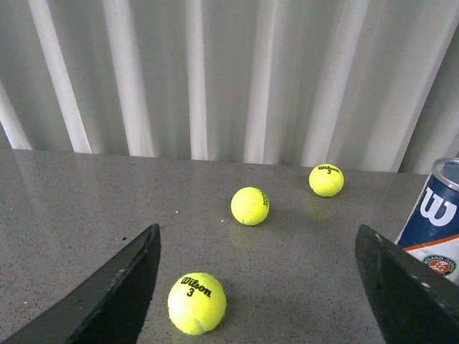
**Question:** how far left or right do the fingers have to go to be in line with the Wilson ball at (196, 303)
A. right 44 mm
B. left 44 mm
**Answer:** B. left 44 mm

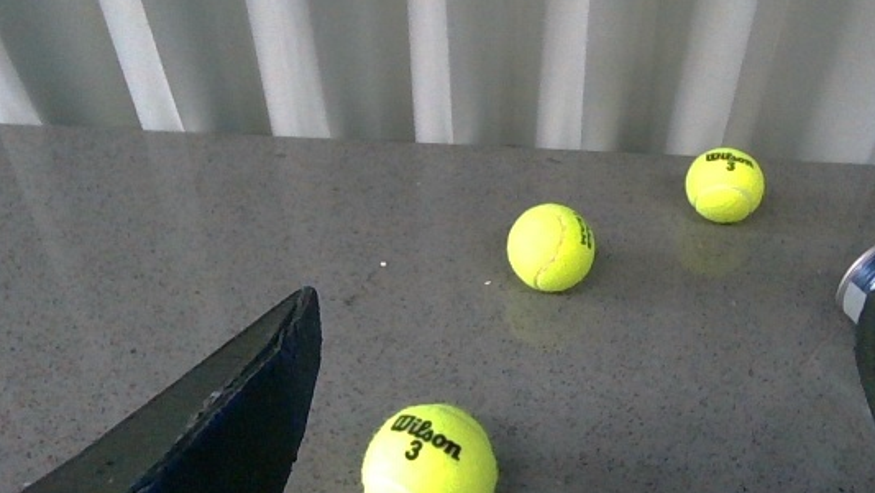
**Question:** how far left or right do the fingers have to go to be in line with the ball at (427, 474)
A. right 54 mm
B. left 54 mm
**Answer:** B. left 54 mm

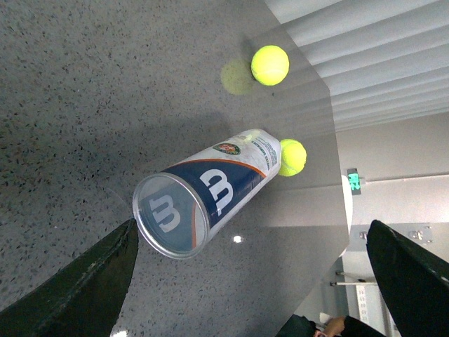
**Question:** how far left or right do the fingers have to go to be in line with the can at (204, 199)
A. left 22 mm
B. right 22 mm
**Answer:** A. left 22 mm

